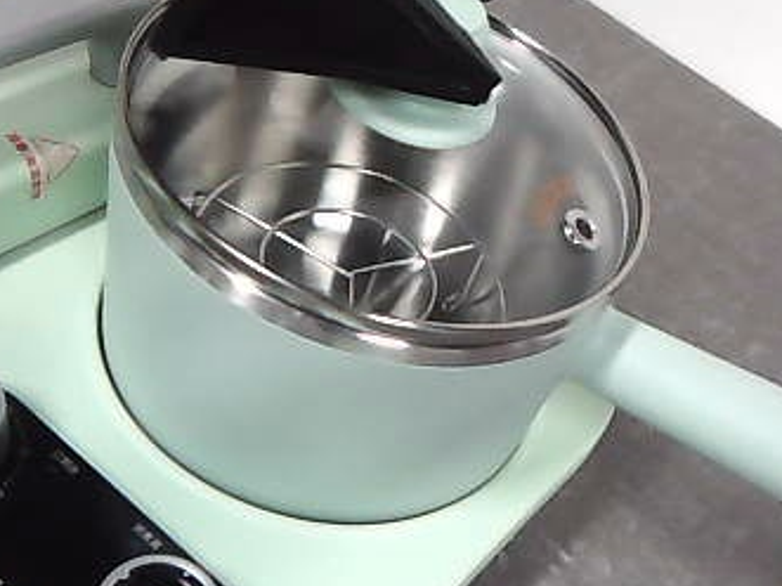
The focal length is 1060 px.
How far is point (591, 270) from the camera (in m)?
0.319
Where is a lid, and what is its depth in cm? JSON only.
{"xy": [365, 235], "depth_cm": 37.1}
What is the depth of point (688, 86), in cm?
66.7
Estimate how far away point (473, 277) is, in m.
0.370
